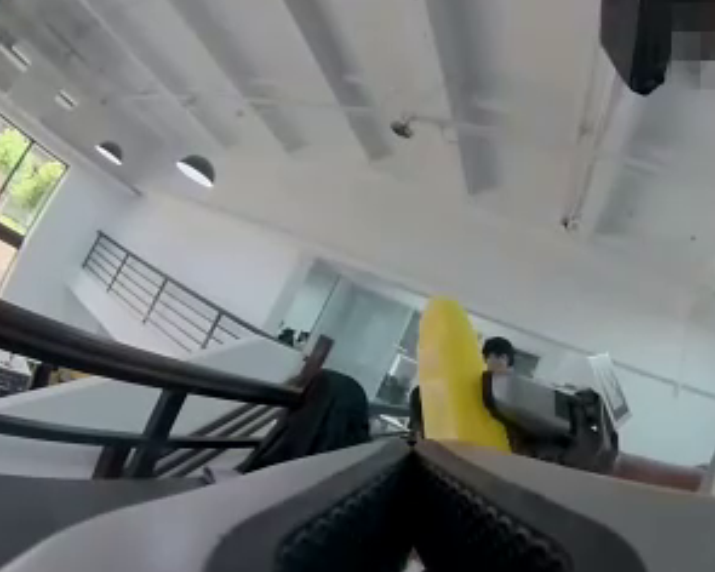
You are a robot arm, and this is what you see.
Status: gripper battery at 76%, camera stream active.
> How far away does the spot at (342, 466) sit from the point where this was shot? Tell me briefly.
Around 94 millimeters.
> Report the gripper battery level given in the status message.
76%
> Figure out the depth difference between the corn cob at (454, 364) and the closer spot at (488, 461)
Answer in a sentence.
The corn cob at (454, 364) sits 127 millimeters further back.
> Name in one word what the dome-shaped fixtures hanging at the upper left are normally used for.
Lighting
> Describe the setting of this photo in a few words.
Indoors, a high-ceilinged room with stairs
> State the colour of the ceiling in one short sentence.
The ceiling is white.
